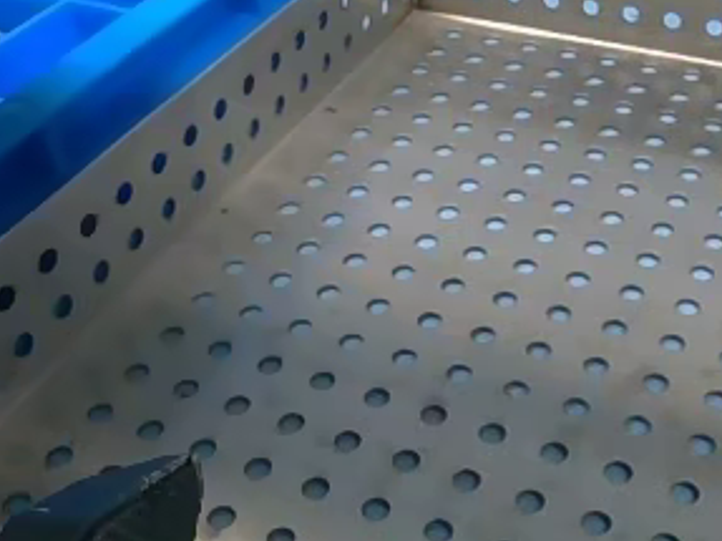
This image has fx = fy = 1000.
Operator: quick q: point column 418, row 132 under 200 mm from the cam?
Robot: No
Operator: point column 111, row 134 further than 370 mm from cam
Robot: No
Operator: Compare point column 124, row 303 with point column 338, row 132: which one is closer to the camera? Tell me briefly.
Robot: Looks like point column 124, row 303.
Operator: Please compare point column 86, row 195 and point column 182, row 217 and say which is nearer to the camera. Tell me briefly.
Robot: Point column 86, row 195, by the look of it.
